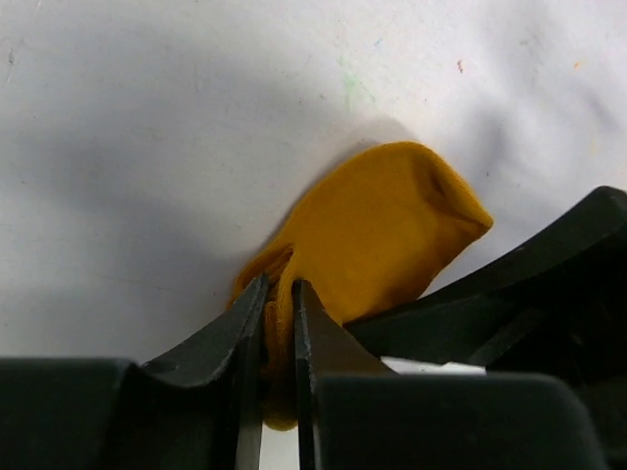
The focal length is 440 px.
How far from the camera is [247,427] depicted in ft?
0.27

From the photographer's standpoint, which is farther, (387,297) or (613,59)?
(613,59)

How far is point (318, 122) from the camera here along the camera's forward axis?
158 mm

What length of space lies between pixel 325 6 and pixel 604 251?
12.8cm

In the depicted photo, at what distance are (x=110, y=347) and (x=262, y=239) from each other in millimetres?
63

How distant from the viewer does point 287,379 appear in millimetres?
119

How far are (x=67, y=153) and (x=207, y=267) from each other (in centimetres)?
5.7

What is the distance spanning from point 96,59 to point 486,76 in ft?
0.56

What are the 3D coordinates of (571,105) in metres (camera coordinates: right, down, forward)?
(0.155, -0.078, 0.264)

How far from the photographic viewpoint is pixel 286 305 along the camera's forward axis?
135 millimetres

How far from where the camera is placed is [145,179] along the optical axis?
128 millimetres

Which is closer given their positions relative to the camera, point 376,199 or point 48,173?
point 48,173

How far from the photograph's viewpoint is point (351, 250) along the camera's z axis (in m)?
0.18

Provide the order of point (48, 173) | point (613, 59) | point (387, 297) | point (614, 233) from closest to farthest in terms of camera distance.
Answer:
point (48, 173) < point (614, 233) < point (387, 297) < point (613, 59)

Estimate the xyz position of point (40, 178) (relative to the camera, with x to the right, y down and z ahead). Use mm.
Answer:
(-72, -15, 111)

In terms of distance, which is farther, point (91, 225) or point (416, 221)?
point (416, 221)

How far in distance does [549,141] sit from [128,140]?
0.24 metres

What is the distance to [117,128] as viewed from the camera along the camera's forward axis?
0.12 metres

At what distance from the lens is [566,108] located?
26.1 centimetres

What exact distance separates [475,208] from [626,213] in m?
0.06

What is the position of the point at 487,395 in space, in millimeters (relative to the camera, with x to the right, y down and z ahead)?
(13, 12, 33)

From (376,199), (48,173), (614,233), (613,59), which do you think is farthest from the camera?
(613,59)

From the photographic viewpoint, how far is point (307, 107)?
15.3 cm
